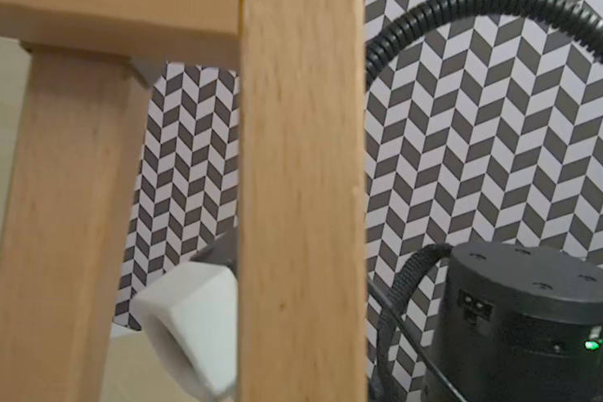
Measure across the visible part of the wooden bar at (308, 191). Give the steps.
Physical size ≈ 1.9 cm
Edges: (240, 191), (363, 191)
Apparent size = 363 - 240 = 123 px
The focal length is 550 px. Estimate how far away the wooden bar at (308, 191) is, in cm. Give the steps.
Distance from the camera = focal length * physical size / apparent size = 550 * 1.9 / 123 = 8.5 cm
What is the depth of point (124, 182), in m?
0.108
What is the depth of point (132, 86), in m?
0.108
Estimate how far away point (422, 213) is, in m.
0.647
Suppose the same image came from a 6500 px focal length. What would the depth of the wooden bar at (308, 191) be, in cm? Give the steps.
Distance from the camera = focal length * physical size / apparent size = 6500 * 1.9 / 123 = 100.4 cm
